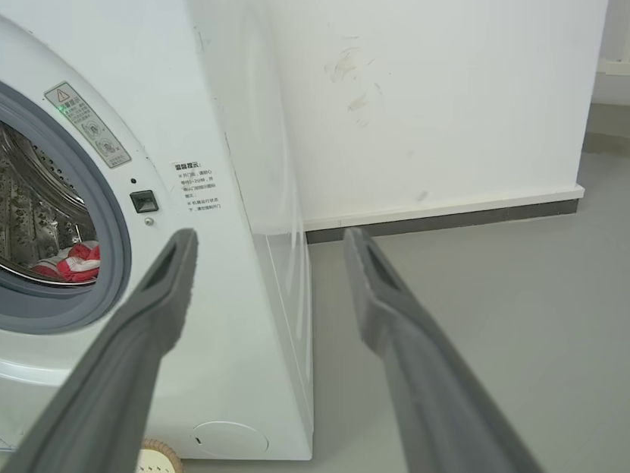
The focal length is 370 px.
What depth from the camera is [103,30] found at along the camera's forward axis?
23.9 centimetres

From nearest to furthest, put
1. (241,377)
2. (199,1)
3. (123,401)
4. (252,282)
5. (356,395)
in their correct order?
(123,401) < (199,1) < (252,282) < (241,377) < (356,395)

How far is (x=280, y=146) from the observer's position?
0.630 meters

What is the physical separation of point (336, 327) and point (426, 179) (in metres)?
0.439

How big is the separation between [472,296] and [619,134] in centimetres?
80.7

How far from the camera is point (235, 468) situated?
0.600 m

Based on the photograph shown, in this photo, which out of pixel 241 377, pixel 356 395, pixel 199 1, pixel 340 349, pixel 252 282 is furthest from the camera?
pixel 340 349

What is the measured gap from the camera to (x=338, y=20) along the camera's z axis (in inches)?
30.44

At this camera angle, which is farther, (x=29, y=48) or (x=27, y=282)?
(x=27, y=282)

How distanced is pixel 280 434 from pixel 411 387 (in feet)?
1.742

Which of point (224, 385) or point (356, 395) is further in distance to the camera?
point (356, 395)

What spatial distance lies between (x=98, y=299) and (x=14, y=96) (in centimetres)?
23.5

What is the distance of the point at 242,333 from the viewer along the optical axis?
16.36 inches

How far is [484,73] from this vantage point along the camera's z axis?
2.752 ft

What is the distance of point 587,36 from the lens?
2.661 ft

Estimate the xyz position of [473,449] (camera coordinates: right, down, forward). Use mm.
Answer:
(25, 34, 63)

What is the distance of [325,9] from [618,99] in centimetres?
105.4

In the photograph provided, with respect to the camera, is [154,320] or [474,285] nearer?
[154,320]

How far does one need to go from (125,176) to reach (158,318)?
11.66 inches

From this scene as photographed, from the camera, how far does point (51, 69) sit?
0.268 meters

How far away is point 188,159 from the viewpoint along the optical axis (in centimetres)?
29.6

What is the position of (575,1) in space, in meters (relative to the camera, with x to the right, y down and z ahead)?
(0.524, -0.473, 0.776)

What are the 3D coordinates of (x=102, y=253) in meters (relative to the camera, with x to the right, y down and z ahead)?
(-0.228, 0.019, 0.375)
